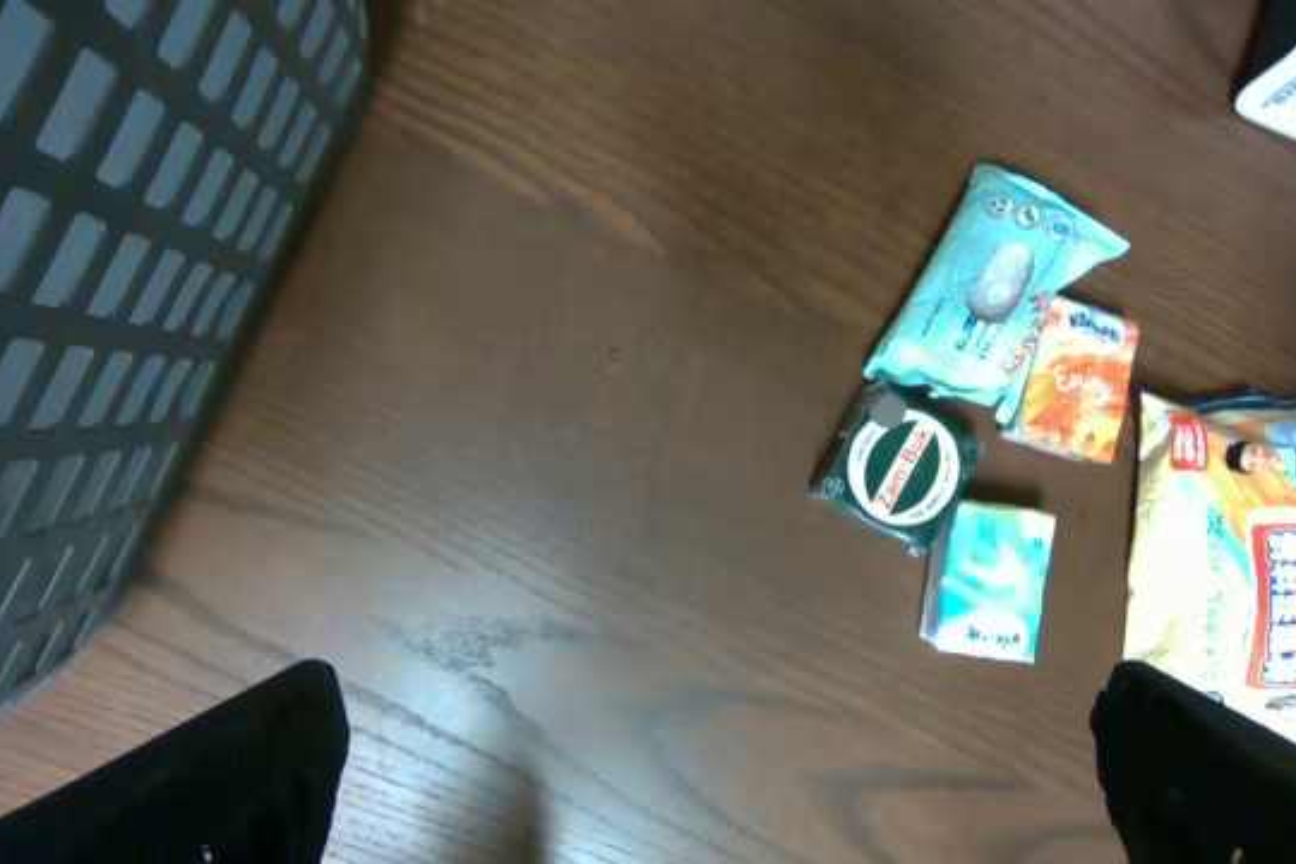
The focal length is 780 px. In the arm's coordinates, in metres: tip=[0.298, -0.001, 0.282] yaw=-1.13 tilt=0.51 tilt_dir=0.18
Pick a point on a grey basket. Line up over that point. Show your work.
Grey basket: at (150, 116)
Going straight down, the gripper lands at: (626, 523)
Error right in the image ≈ -0.138 m
Error up in the image ≈ 0.124 m
Image right, in the arm's axes = (cos(yaw), sin(yaw)) = (cos(-1.13), sin(-1.13)) = (0.427, -0.904)
Image up, in the arm's axes = (-sin(yaw), cos(yaw)) = (0.904, 0.427)
Move = error right × image right + error up × image up = -0.138 × (0.427, -0.904) + 0.124 × (0.904, 0.427) = (0.053, 0.178) m
New position = tip + move = (0.298, -0.001) + (0.053, 0.178) = (0.351, 0.177) m
Length of the move = √(0.053² + 0.178²) = 0.186 m
Lined up already (within 0.02 m)? 0.186 ≥ 0.02, so no
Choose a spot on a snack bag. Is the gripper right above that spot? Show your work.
Snack bag: at (1249, 507)
Going straight down, the gripper lands at: (626, 523)
Error right in the image ≈ 0.323 m
Error up in the image ≈ 0.010 m
Image right, in the arm's axes = (cos(yaw), sin(yaw)) = (cos(-1.13), sin(-1.13)) = (0.427, -0.904)
Image up, in the arm's axes = (-sin(yaw), cos(yaw)) = (0.904, 0.427)
Move = error right × image right + error up × image up = 0.323 × (0.427, -0.904) + 0.010 × (0.904, 0.427) = (0.147, -0.288) m
New position = tip + move = (0.298, -0.001) + (0.147, -0.288) = (0.445, -0.289) m
Length of the move = √(0.147² + (-0.288)²) = 0.323 m
Lined up (within 0.02 m)? 0.323 ≥ 0.02, so no
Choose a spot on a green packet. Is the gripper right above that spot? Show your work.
Green packet: at (903, 457)
Going straight down, the gripper lands at: (626, 523)
Error right in the image ≈ 0.131 m
Error up in the image ≈ 0.034 m
Image right, in the arm's axes = (cos(yaw), sin(yaw)) = (cos(-1.13), sin(-1.13)) = (0.427, -0.904)
Image up, in the arm's axes = (-sin(yaw), cos(yaw)) = (0.904, 0.427)
Move = error right × image right + error up × image up = 0.131 × (0.427, -0.904) + 0.034 × (0.904, 0.427) = (0.087, -0.104) m
New position = tip + move = (0.298, -0.001) + (0.087, -0.104) = (0.385, -0.105) m
Length of the move = √(0.087² + (-0.104)²) = 0.136 m
Lined up (within 0.02 m)? 0.136 ≥ 0.02, so no
